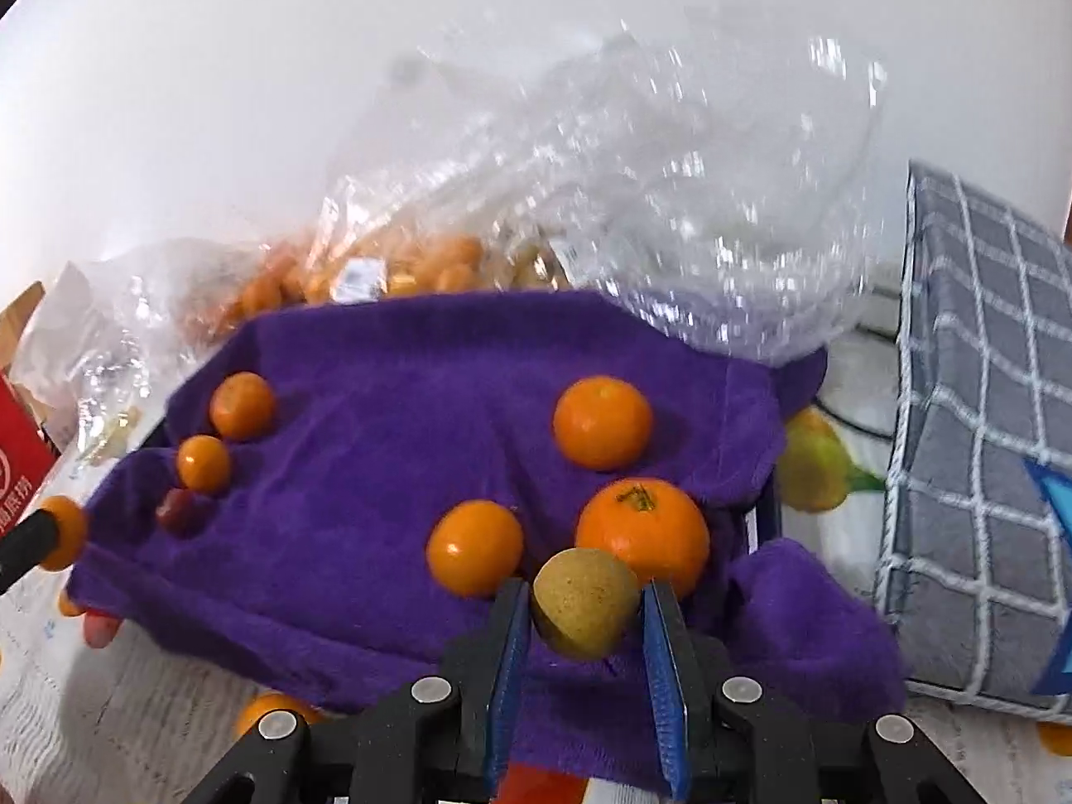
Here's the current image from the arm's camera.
The purple towel seen at <412, 410> lies, in relation to the yellow-brown round fruit seen at <587, 593>, on the left side of it in the image.
Moving the grey checked cloth seen at <1006, 342> over to the purple towel seen at <412, 410> requires a horizontal shift in the frame to the left.
the depth move for the grey checked cloth seen at <1006, 342> to reach the yellow-brown round fruit seen at <587, 593>, relative to the camera, is closer
the purple towel seen at <412, 410> is the destination; in depth from the camera, the yellow-brown round fruit seen at <587, 593> goes farther
Considering only the image's vertical axis, the way the yellow-brown round fruit seen at <587, 593> lies from the grey checked cloth seen at <1006, 342> is down.
